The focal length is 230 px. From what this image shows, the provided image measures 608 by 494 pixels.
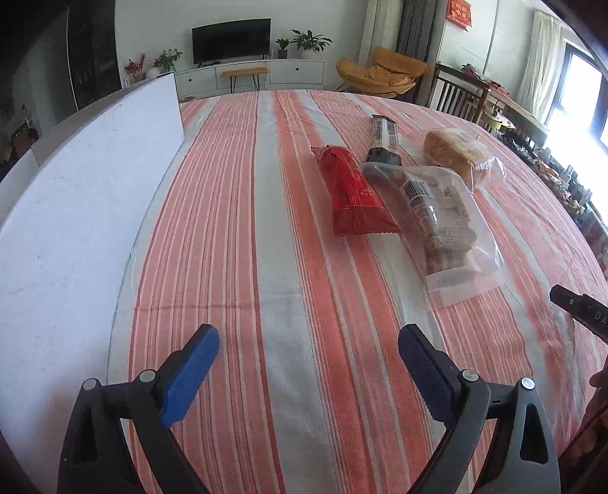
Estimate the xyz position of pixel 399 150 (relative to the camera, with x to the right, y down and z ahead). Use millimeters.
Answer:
(122, -146, 266)

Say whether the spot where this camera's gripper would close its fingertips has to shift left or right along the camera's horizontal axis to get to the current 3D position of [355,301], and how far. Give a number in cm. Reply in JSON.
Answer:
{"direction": "right", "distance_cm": 2.9}

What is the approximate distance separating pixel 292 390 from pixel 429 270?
0.11 m

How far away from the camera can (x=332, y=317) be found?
129mm

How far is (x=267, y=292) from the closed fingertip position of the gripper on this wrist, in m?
0.03

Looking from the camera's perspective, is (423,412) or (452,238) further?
(452,238)

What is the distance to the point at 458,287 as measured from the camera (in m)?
0.14

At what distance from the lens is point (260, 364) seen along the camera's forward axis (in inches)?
4.32

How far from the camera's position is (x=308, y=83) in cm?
206.6

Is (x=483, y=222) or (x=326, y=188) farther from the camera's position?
(x=326, y=188)

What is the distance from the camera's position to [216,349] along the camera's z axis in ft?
0.35

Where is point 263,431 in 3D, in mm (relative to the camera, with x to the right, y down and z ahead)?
(-21, 82, 89)

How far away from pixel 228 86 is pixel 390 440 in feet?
9.34

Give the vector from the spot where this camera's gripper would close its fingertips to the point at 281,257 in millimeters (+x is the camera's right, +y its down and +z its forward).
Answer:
(-16, -38, 20)

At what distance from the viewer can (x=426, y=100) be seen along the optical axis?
1.74m

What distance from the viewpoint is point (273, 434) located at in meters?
0.09

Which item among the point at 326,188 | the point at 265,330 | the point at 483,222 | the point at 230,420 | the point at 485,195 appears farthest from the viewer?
the point at 485,195

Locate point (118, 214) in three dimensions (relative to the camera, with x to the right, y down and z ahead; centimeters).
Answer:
(-13.5, -3.4, 12.4)

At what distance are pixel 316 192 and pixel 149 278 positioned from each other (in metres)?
0.15

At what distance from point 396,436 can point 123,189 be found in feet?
0.77

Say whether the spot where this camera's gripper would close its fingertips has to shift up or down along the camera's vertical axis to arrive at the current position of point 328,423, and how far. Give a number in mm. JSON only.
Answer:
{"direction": "down", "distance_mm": 44}

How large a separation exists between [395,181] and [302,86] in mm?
2681

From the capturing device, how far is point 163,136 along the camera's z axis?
7.32 inches

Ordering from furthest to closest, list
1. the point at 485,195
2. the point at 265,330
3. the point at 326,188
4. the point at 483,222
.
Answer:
1. the point at 485,195
2. the point at 326,188
3. the point at 483,222
4. the point at 265,330

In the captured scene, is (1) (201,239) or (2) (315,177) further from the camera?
(2) (315,177)

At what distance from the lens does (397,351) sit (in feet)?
0.39

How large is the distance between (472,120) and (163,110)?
2.16m
